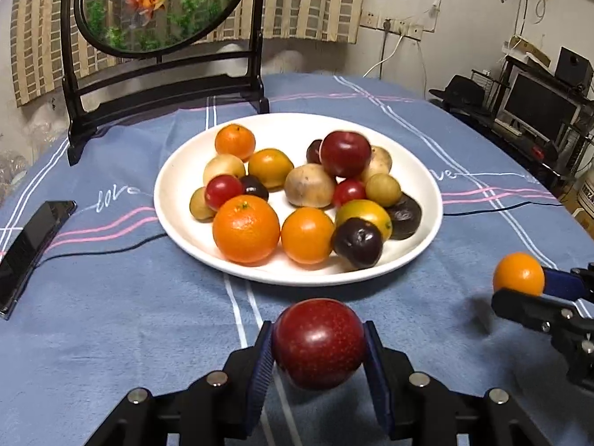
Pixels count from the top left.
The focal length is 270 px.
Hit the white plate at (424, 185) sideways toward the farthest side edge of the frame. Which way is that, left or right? left
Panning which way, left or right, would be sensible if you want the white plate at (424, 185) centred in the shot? right
